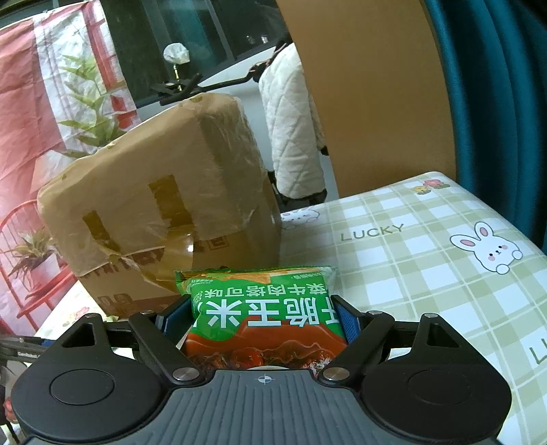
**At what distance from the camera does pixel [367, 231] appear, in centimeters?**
36 cm

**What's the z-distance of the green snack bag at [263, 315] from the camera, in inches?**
4 in

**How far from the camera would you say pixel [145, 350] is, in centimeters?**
7 cm

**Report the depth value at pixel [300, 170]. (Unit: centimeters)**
83 cm

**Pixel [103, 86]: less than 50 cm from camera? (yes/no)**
no

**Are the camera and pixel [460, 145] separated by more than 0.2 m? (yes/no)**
yes

